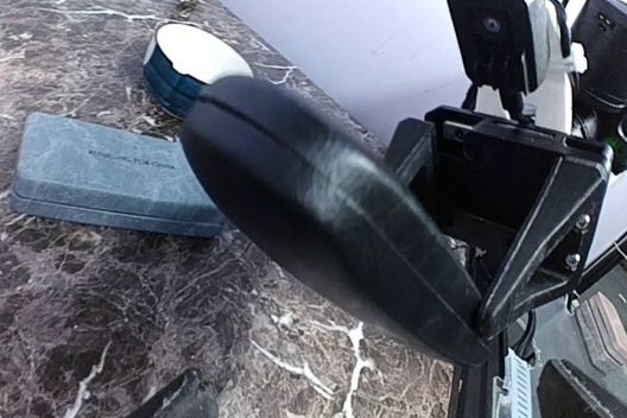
1. what sideways move puts the gripper in line with the blue-grey rectangular case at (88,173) in centimeters? Positive means right.
-17.7
2. gripper pushed 30 cm where it points... still short of the blue-grey rectangular case?
Nope
